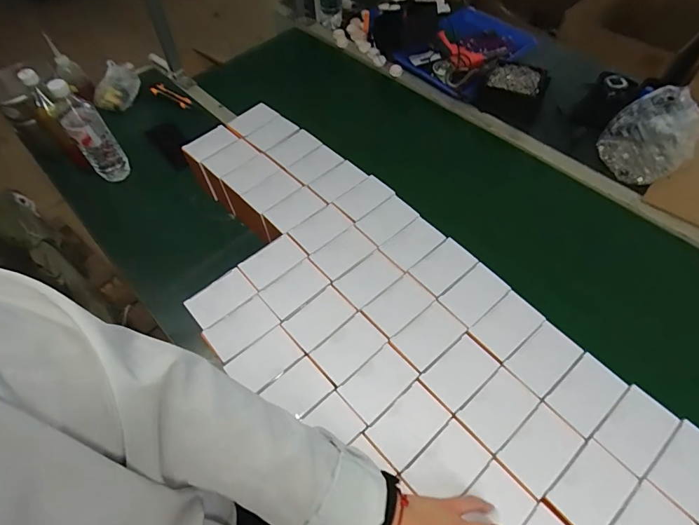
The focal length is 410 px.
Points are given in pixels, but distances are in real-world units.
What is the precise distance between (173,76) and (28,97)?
1.248 feet

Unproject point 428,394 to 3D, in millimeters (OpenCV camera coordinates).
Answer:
(105, 174, 539)

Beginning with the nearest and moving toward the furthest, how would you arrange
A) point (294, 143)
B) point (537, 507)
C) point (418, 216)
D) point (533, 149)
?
1. point (537, 507)
2. point (418, 216)
3. point (294, 143)
4. point (533, 149)

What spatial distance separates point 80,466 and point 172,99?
3.475 feet

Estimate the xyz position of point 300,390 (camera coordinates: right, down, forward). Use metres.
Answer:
(-0.065, 0.171, 0.544)

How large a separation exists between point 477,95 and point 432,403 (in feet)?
2.64

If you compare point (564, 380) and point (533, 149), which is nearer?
point (564, 380)

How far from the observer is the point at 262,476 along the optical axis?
12.62 inches

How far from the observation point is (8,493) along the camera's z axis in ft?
0.68

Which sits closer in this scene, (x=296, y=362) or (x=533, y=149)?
(x=296, y=362)

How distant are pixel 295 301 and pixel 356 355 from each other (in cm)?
12.7

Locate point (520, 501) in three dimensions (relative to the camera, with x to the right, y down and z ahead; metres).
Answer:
(0.196, 0.274, 0.468)

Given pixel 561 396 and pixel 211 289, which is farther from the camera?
pixel 211 289

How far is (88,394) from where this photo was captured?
0.825ft

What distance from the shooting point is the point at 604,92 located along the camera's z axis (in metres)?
1.03

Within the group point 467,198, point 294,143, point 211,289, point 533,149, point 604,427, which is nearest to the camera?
point 604,427

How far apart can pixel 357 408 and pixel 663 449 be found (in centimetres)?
37.1

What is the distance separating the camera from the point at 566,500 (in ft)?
1.53

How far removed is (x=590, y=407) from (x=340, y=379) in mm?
325

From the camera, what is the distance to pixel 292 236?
0.69m

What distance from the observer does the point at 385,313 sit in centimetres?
61.1

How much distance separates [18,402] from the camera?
0.719 ft

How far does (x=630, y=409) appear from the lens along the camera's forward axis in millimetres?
521
